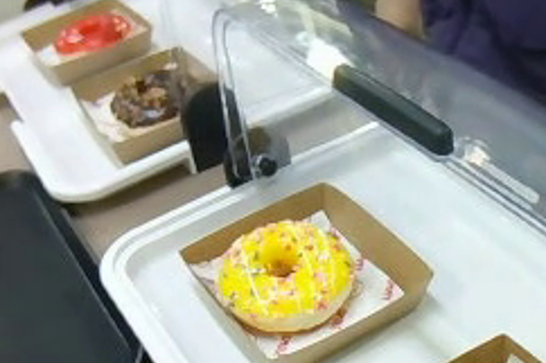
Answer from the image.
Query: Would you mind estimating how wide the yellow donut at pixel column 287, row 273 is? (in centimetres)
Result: 9.4 cm.
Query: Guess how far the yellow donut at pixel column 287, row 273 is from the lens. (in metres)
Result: 0.560 m.
